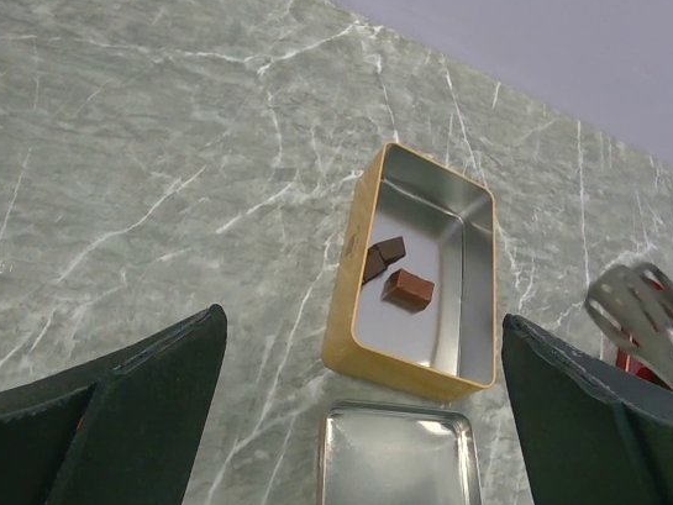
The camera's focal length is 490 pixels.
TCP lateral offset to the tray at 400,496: right by 1.9 centimeters
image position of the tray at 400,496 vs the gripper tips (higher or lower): lower
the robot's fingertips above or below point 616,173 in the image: below
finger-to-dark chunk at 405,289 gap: 23.5 centimeters
